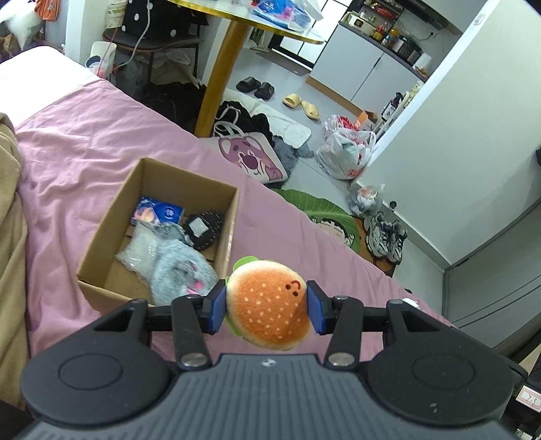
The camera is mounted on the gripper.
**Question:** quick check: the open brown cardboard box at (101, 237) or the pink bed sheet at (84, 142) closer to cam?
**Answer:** The open brown cardboard box, by the look of it.

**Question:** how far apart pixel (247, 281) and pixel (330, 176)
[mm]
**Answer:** I'd say 1268 mm.

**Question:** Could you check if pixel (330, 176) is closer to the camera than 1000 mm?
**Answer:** nope

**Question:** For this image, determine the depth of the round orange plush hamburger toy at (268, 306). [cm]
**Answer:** I'd estimate 12.6 cm.

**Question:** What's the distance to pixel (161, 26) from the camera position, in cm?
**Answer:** Depth: 73.8 cm.

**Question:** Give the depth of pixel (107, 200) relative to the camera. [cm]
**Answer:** Roughly 32.5 cm.

